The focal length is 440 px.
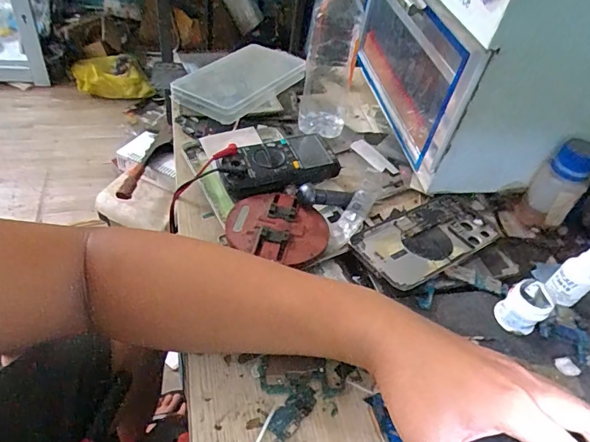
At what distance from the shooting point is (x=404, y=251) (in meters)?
0.43

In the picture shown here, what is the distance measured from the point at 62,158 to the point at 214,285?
1.48 metres

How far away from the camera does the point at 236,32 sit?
2156 mm

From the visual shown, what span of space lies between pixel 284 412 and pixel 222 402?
0.05 m

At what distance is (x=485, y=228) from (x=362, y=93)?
0.962 feet

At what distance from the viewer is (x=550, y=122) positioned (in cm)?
44.7

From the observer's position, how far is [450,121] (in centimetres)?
42.7

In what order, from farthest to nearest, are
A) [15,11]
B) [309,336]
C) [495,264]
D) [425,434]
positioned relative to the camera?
[15,11]
[495,264]
[309,336]
[425,434]

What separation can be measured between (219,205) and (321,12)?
23.2 cm

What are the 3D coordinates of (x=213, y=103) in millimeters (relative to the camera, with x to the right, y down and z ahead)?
(-99, -143, 535)

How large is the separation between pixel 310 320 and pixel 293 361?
62mm

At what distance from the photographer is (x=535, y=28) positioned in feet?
1.21

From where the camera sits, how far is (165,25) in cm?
196.1

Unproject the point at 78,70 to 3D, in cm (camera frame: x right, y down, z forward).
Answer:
(-90.5, -63.0, 184.3)

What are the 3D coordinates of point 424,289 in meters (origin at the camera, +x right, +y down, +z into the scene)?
(0.116, 0.061, 0.394)

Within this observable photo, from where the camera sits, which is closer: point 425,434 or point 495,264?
point 425,434

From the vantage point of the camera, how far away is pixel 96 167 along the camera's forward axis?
5.079ft

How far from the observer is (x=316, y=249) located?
40.2cm

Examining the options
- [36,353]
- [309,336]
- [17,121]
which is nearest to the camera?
[309,336]

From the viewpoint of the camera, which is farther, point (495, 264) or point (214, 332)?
point (495, 264)

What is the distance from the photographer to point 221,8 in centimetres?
184.4

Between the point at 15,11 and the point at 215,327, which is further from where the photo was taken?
the point at 15,11

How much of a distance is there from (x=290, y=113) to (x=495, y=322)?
1.140 feet
